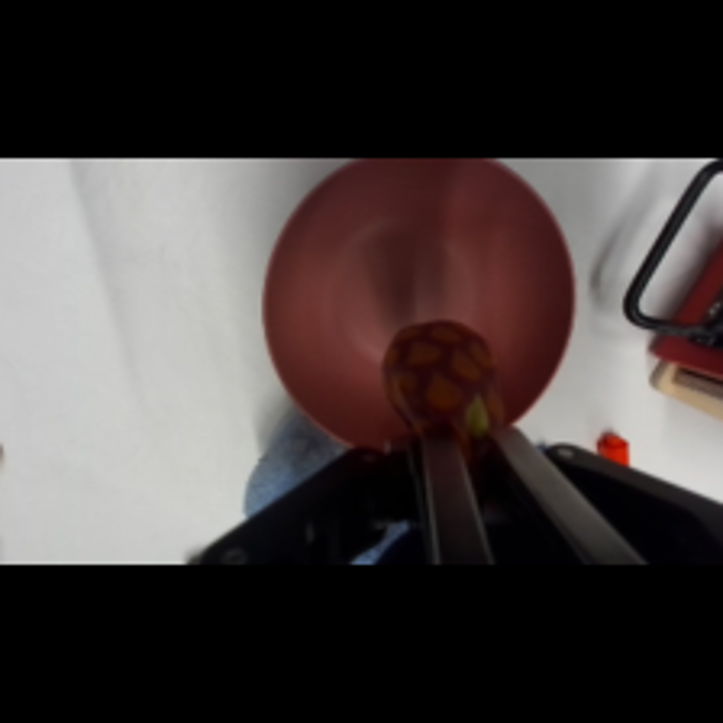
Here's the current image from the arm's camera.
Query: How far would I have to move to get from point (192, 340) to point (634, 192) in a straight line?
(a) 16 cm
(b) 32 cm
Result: (b) 32 cm
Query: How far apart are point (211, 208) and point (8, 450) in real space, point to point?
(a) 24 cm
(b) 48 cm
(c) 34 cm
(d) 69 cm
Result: (a) 24 cm
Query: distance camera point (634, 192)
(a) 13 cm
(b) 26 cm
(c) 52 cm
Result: (b) 26 cm
